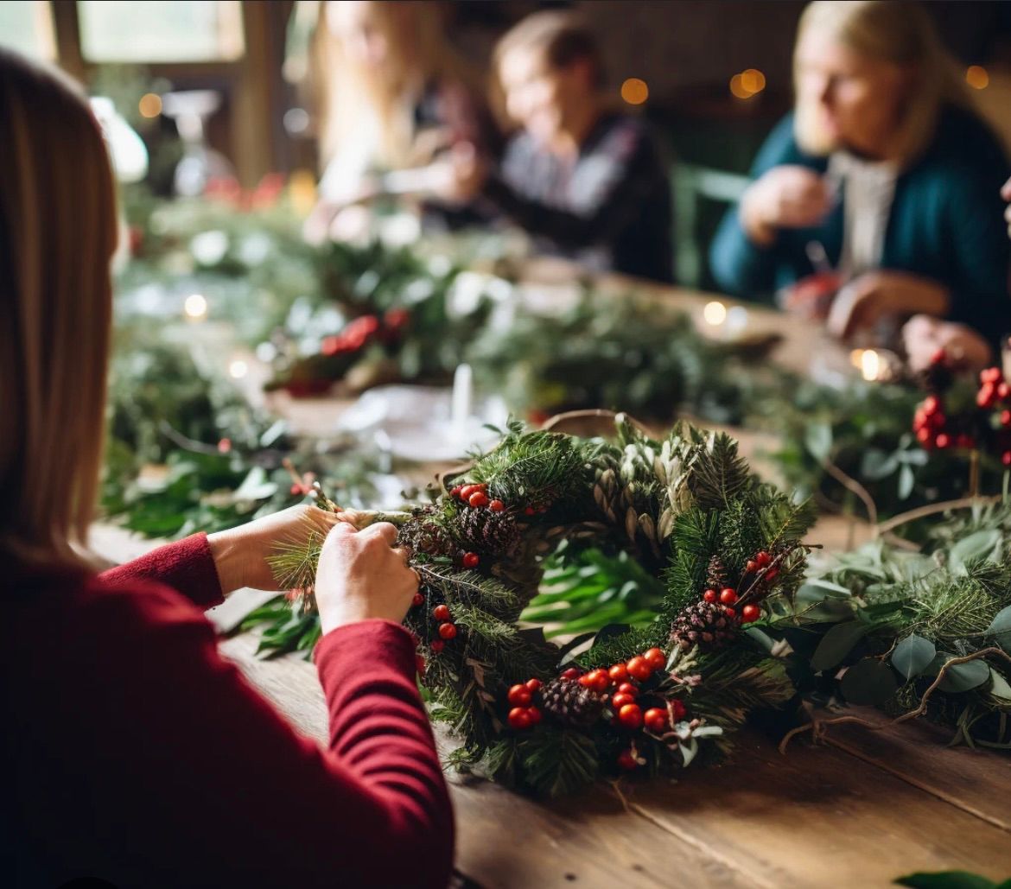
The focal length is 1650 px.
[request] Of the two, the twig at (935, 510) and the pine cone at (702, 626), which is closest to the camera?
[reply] pine cone
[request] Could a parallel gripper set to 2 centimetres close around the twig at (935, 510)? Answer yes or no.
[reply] Yes.
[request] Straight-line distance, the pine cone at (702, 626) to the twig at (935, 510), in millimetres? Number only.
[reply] 407
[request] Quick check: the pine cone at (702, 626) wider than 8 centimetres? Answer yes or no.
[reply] No.
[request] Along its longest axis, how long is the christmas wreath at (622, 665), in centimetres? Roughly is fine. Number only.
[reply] 41
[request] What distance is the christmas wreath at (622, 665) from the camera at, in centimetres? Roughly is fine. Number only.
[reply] 128
